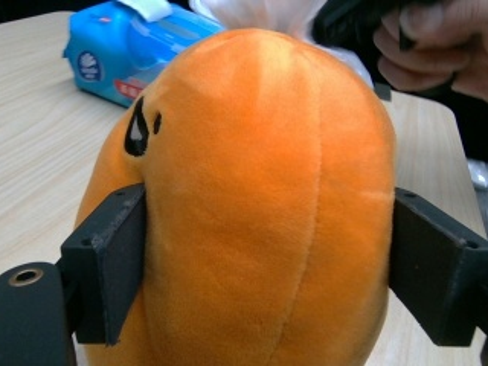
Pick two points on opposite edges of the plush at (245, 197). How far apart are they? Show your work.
Real size ~ 8.7 cm
Endpoints: (84, 197), (394, 197)
Size in pixels = 394 - 84 = 310 px
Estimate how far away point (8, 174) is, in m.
0.226
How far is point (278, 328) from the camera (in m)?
0.070
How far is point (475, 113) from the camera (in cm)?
125.8
